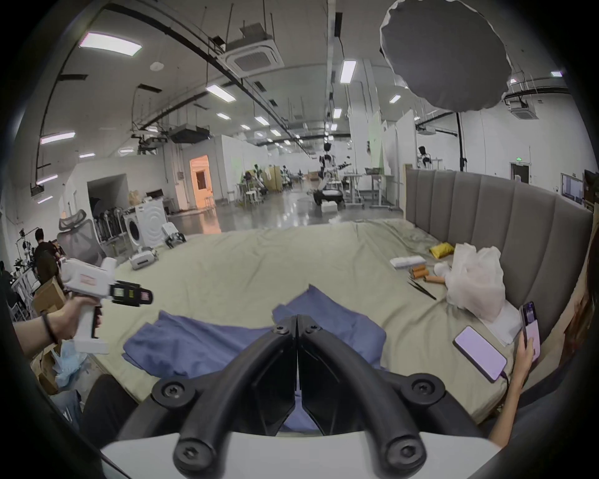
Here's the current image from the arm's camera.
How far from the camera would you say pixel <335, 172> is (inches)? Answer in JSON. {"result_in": 157.9}
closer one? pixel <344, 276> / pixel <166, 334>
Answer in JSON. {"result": "pixel <166, 334>"}
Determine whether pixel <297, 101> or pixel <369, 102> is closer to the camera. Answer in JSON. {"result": "pixel <369, 102>"}
